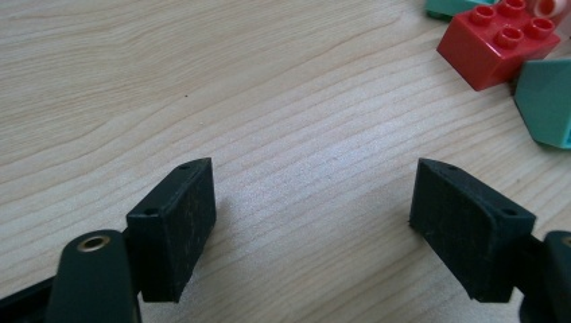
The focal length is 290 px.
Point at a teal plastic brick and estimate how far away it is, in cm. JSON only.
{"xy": [544, 84], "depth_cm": 11.7}
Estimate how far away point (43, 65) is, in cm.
14.2
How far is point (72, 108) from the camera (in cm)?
12.9
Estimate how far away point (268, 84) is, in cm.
13.6
